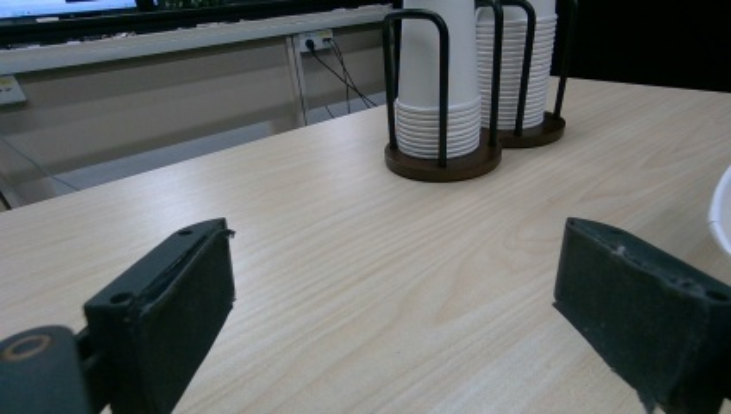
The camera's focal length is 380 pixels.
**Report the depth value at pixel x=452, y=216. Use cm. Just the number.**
26.5

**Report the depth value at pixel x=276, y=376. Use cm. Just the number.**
16.2

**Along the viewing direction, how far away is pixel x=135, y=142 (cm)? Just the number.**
134.1

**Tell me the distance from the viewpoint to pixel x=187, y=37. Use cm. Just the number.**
126.5

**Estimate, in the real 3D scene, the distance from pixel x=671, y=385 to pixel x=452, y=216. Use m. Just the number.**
0.205

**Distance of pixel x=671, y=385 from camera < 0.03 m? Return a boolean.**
False

